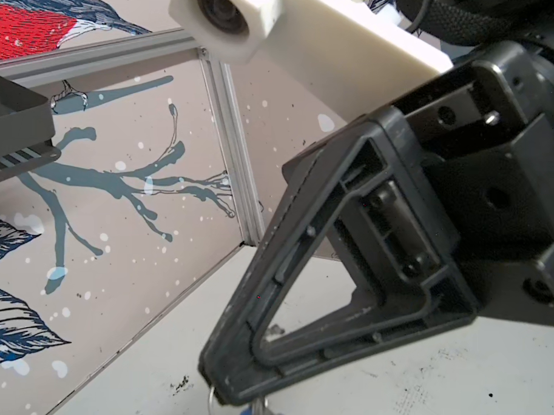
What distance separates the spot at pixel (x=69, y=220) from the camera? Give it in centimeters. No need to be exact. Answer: I'd say 61 centimeters.
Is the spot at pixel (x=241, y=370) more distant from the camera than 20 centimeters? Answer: no
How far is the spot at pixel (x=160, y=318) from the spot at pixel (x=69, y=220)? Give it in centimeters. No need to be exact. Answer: 24 centimeters or so.
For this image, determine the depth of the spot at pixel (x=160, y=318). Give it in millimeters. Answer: Estimated at 746 millimeters.
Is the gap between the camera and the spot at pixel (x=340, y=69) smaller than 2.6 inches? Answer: no
